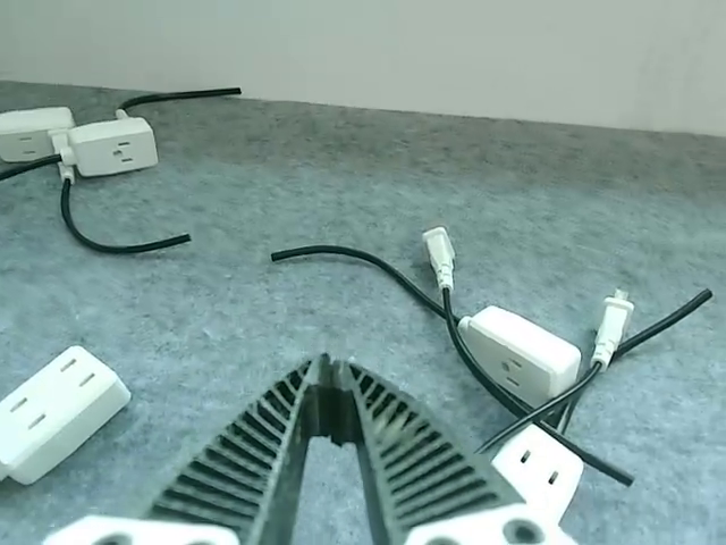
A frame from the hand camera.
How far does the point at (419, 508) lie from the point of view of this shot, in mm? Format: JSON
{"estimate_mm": 81}
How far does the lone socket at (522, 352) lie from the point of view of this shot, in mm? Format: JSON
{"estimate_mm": 215}
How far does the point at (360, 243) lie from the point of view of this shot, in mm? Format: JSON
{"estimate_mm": 300}
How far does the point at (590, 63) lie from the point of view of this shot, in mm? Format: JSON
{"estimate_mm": 402}
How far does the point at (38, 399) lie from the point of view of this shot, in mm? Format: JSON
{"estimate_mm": 196}
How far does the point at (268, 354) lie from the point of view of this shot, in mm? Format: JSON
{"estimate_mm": 237}
